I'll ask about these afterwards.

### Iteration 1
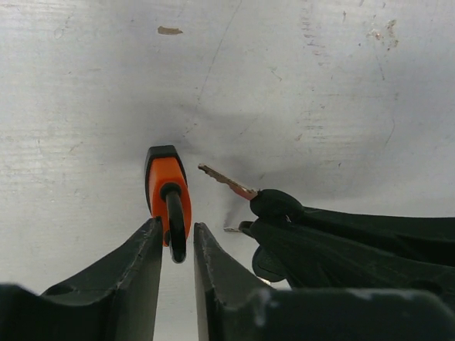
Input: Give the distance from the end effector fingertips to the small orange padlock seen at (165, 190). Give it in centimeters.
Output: approx. 2.1 cm

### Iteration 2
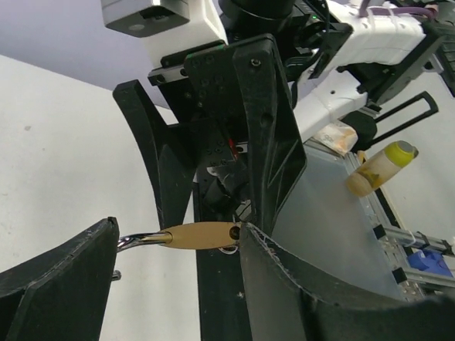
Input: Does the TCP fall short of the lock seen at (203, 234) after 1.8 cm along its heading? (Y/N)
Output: Y
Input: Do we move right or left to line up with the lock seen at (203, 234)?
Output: right
